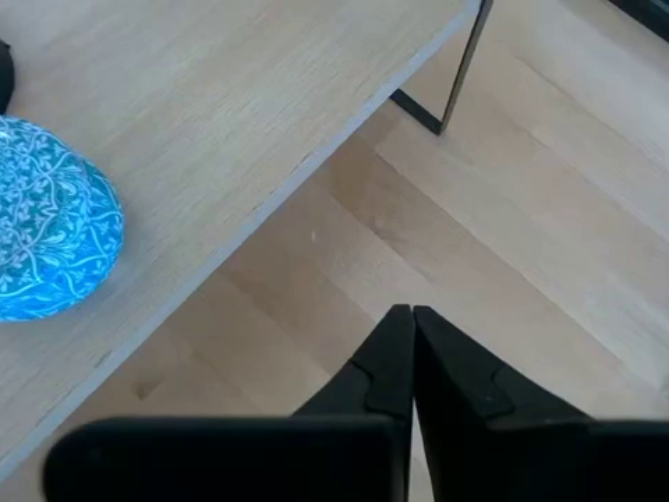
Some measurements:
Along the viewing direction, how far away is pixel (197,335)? Around 31.5 cm
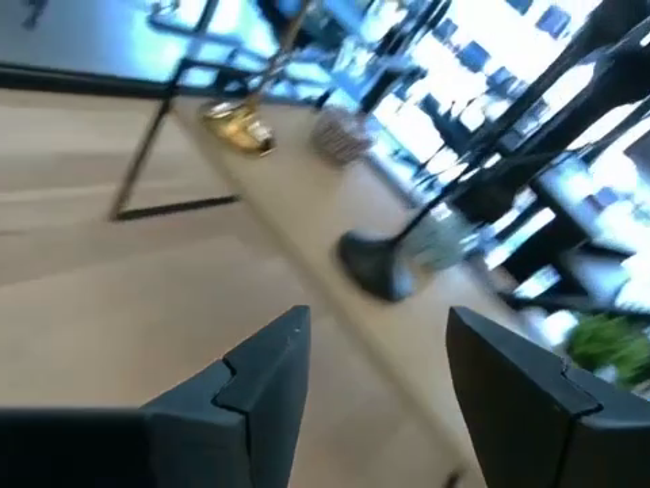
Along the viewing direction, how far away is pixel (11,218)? Around 37.1 cm
